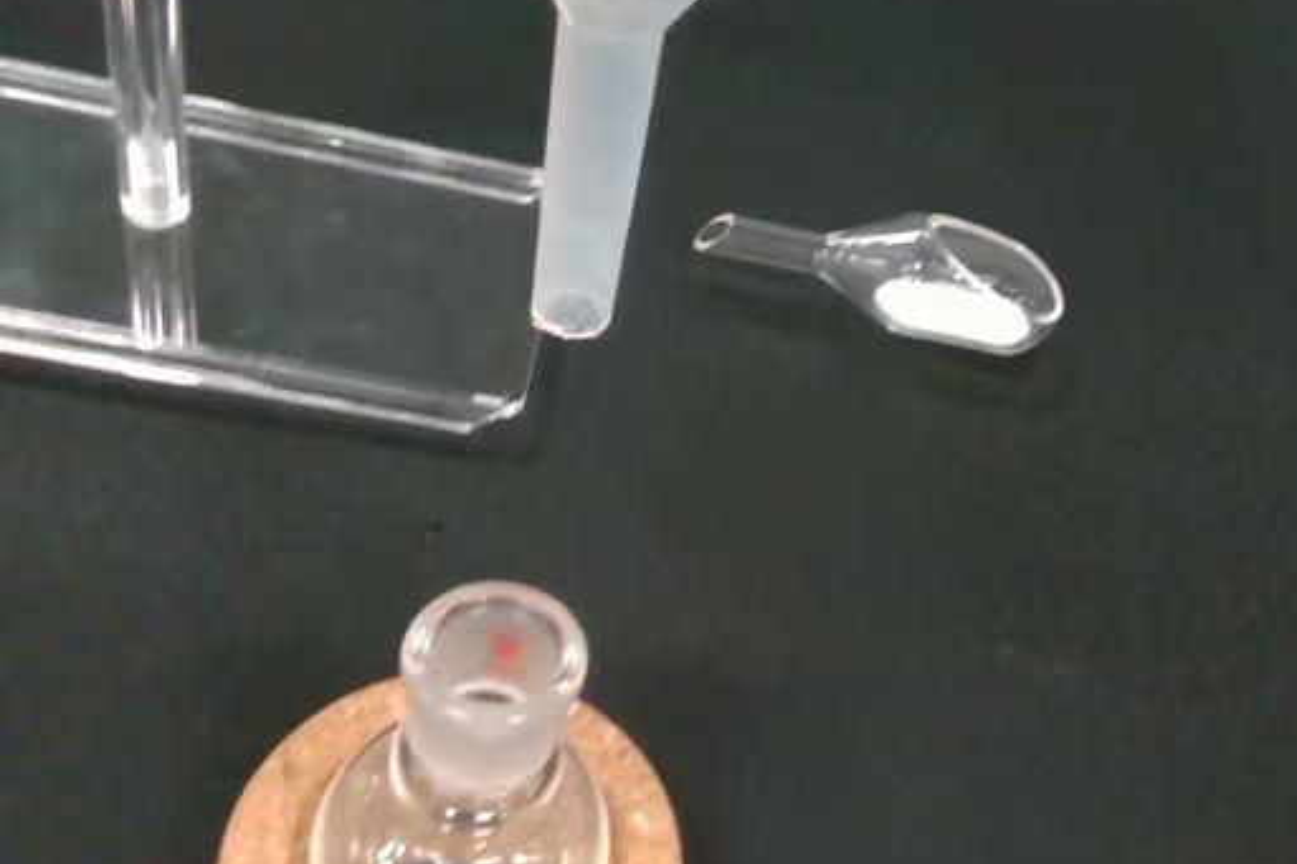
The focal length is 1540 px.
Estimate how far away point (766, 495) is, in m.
0.386
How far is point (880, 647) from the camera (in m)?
0.361
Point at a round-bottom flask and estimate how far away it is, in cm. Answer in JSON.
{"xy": [459, 842], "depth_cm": 24.7}
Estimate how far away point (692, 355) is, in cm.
41.4
